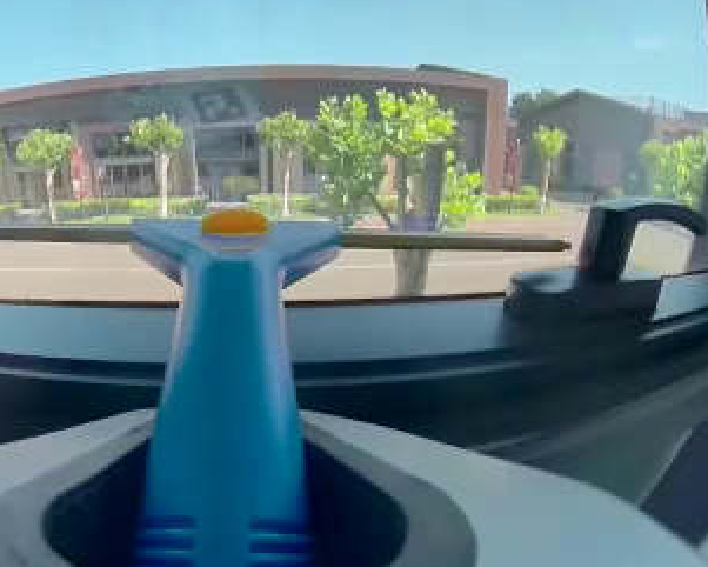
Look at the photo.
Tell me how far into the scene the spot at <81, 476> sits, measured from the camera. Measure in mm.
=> 57
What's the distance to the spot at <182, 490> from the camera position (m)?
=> 0.070
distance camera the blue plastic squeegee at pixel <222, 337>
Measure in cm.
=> 9.0
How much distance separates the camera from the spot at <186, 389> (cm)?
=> 8.0
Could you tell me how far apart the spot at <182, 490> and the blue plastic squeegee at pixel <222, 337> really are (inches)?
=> 1.5
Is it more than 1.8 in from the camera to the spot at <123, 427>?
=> Yes
